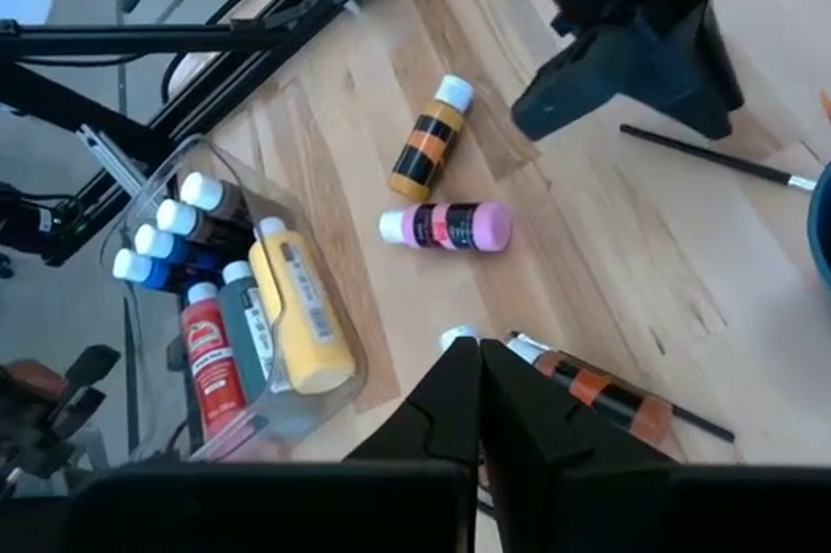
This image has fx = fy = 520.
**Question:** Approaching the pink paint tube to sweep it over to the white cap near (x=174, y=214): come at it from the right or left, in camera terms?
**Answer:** right

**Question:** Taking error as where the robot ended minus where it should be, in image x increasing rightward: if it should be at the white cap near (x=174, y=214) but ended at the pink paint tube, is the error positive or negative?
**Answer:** positive

